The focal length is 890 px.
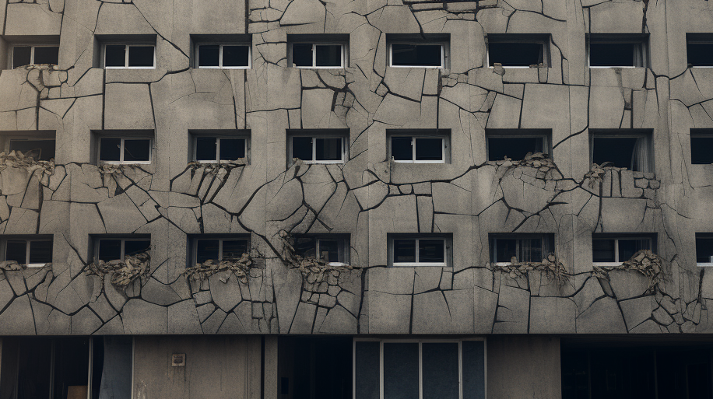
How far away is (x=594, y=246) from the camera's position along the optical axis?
975 inches

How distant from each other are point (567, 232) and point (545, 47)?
5.58 m

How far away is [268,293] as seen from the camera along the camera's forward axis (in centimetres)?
2438

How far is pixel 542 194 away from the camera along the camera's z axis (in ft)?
79.9

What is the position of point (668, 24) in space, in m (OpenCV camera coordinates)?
(8.99, -5.05, 24.96)

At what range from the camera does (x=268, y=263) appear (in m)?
24.5

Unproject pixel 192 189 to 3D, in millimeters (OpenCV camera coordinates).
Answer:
(-4548, -290, 24916)

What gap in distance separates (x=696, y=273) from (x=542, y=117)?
6.01 metres

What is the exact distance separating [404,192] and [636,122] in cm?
690

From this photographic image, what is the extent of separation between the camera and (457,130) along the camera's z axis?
24733 mm

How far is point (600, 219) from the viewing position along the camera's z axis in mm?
24264

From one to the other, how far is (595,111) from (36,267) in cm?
1616

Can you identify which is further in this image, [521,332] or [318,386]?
[318,386]

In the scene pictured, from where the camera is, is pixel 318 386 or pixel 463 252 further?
pixel 318 386

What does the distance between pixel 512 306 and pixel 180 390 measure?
935 centimetres

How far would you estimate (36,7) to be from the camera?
26075 mm

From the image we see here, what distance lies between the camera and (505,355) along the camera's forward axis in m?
24.6

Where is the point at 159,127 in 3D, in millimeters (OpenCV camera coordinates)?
(-5567, -2033, 25285)

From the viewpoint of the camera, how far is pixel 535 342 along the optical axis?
2458 cm

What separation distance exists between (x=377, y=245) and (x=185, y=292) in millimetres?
5384
